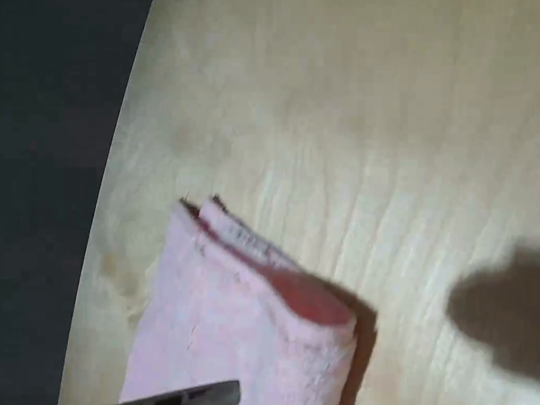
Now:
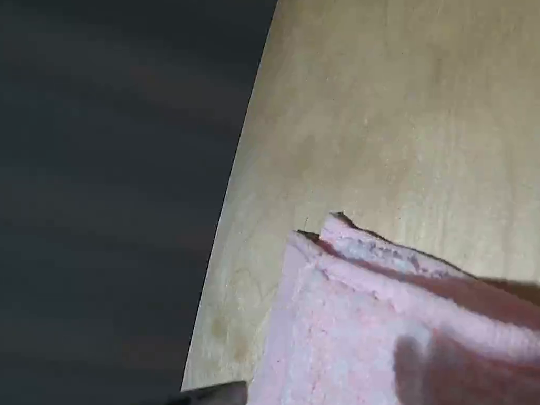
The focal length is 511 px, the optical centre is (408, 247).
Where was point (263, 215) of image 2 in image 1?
[149, 174]
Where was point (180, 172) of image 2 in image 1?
[57, 87]
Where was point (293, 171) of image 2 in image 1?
[174, 144]
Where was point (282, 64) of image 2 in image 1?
[166, 36]
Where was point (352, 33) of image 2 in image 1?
[227, 36]
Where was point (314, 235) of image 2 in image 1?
[195, 210]
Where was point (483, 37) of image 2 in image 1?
[320, 88]
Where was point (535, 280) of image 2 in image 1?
[334, 274]
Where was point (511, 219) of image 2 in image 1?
[324, 231]
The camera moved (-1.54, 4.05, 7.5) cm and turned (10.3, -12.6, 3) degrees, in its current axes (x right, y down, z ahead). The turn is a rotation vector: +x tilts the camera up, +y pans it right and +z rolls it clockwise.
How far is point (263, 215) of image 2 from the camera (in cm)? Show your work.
In image 1: (149, 174)
Lens distortion: too large to triangulate
Estimated depth ~ 29.5 cm
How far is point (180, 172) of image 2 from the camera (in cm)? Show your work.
In image 1: (57, 87)
Lens distortion: too large to triangulate
Estimated depth ~ 82.0 cm
